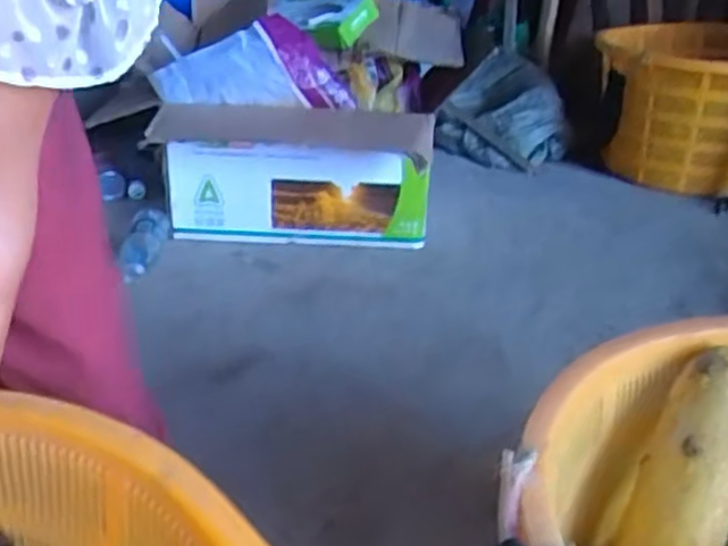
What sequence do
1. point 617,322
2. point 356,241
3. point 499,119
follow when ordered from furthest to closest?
point 499,119, point 356,241, point 617,322

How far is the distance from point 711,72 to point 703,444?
114.9 cm

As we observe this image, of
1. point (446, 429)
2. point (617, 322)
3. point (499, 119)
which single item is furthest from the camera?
point (499, 119)

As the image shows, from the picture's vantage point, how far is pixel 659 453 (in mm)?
532

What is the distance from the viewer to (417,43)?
128.1 centimetres

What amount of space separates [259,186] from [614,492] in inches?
33.93

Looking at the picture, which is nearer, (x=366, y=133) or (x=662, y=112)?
(x=366, y=133)

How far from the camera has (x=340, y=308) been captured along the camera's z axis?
1.245 m

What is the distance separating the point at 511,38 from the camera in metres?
1.864

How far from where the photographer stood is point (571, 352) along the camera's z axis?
1097mm

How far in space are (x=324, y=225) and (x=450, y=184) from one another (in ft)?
1.418

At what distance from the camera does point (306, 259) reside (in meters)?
1.329

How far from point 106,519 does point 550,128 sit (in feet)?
4.927

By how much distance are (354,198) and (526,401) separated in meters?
0.466

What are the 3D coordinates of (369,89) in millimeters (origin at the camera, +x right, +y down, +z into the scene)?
(9, -303, 1269)

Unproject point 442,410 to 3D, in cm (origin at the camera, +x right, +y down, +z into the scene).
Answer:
(10.6, 18.7, 105.5)

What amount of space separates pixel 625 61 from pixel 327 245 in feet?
2.625

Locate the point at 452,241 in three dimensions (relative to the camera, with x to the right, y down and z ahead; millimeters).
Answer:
(167, -60, 1461)

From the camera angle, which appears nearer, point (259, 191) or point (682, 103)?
point (259, 191)

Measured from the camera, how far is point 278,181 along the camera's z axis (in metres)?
1.282

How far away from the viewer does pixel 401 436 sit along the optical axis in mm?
1029

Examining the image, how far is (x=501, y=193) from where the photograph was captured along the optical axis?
1.664m

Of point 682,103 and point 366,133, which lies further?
point 682,103
